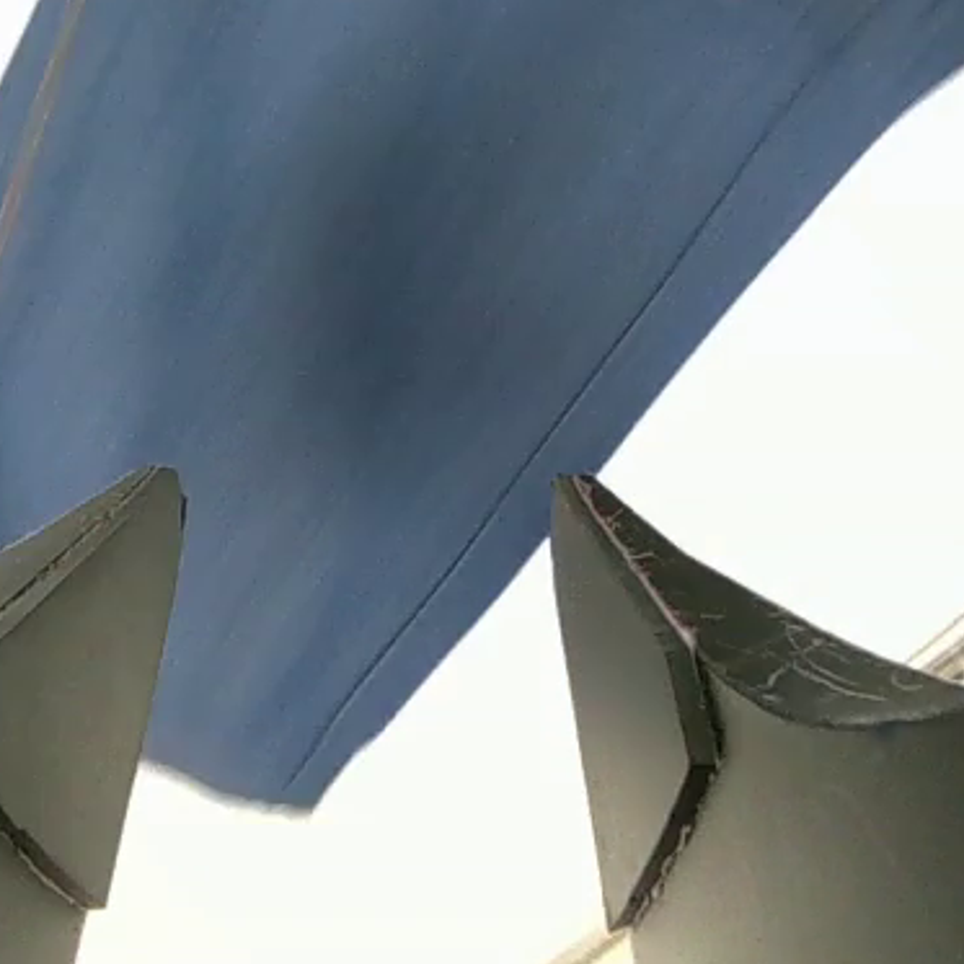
How far must the end effector move forward until its tips are level with the blue cloth located at (443, 71), in cm? Answer in a sentence. The blue cloth located at (443, 71) is 10.2 cm ahead.
how far left or right do the fingers have to go to be in line with the blue cloth located at (443, 71)
Use cm. Tell me briefly. Maybe 1.4 cm to the right.
